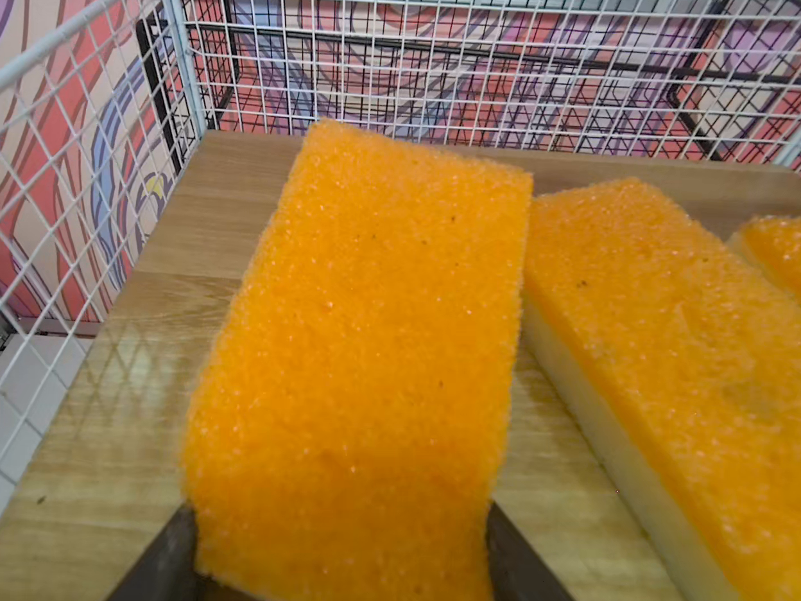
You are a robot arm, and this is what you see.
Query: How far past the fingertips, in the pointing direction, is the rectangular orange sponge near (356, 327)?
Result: About 0.6 inches.
